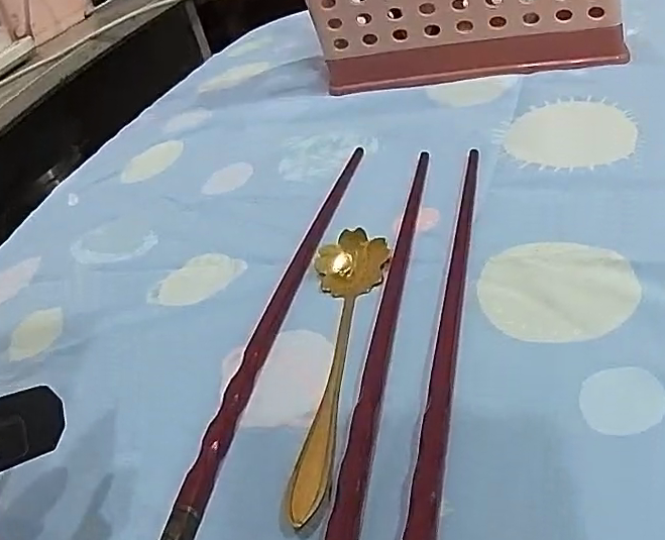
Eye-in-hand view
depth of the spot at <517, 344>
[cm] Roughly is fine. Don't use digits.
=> Eighteen centimetres
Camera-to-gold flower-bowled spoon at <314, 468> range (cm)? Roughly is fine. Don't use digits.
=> Seventeen centimetres
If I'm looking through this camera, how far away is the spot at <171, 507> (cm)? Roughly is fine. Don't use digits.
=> Seventeen centimetres
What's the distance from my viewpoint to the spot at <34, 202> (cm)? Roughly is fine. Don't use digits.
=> Sixty-eight centimetres
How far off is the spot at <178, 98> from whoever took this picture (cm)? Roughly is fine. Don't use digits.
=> Fifty-one centimetres
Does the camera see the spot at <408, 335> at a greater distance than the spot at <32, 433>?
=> Yep
